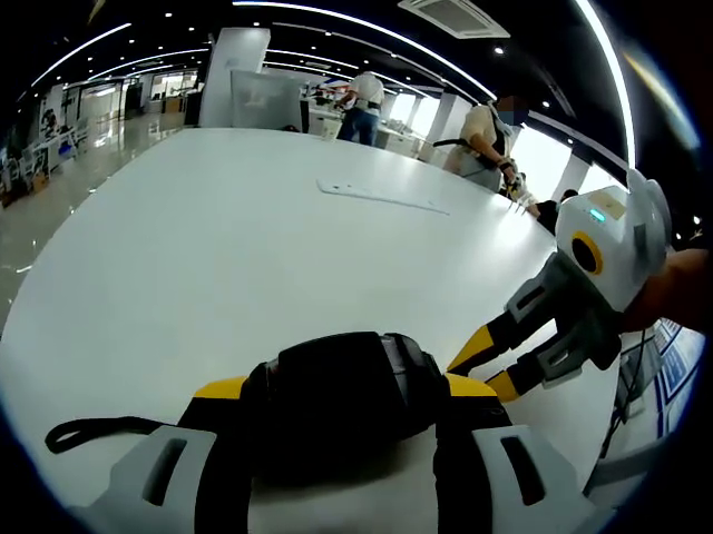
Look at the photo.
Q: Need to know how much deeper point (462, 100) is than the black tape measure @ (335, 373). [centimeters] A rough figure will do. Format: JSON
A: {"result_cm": 434}
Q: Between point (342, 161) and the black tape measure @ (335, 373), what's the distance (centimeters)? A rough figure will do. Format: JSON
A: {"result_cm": 63}
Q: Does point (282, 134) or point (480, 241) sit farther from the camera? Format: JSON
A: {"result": "point (282, 134)"}
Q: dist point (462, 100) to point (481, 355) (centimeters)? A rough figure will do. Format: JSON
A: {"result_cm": 679}
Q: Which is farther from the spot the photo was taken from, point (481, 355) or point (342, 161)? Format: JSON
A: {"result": "point (342, 161)"}
